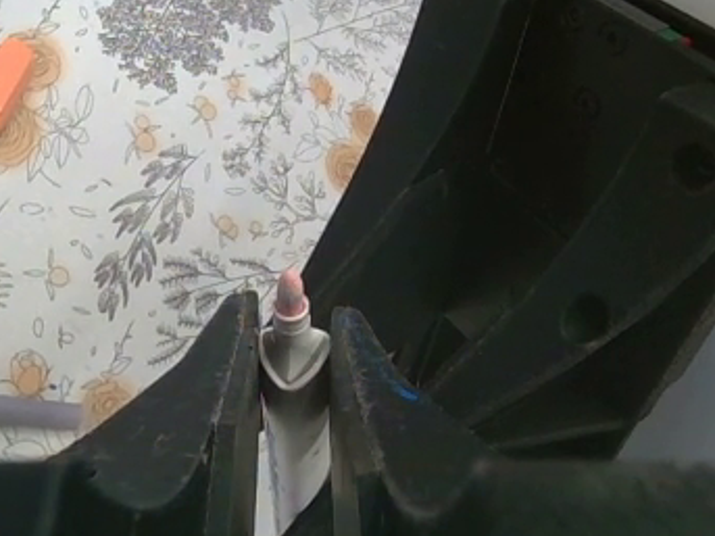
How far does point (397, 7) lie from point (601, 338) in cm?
48.5

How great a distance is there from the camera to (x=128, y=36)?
0.425m

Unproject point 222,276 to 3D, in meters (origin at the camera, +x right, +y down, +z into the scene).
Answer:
(-0.071, 0.004, 0.424)

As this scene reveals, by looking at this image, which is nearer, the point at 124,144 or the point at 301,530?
the point at 301,530

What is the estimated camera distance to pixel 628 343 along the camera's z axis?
0.173 m

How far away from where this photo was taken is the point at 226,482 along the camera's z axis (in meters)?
0.077

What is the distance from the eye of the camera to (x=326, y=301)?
18.0cm

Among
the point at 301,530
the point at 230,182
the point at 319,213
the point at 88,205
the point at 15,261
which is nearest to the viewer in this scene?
the point at 301,530

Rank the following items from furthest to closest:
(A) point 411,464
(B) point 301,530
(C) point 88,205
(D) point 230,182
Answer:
1. (D) point 230,182
2. (C) point 88,205
3. (B) point 301,530
4. (A) point 411,464

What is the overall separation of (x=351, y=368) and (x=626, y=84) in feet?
0.283

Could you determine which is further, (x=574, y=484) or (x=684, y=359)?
(x=684, y=359)

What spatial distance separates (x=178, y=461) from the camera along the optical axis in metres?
0.077

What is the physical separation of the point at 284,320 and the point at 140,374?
26.6 centimetres

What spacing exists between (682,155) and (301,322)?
7.0cm

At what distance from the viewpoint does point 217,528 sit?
0.233ft

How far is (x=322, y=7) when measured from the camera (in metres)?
0.536

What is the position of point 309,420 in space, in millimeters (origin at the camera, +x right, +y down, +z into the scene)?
(-9, 26, 145)

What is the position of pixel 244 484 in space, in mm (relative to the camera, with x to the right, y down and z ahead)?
(-14, 26, 99)

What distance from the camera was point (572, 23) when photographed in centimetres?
16.0

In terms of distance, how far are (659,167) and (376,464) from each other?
3.51 inches

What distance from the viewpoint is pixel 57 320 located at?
0.358m

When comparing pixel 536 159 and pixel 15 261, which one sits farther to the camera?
pixel 15 261

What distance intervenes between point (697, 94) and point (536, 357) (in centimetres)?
5.5
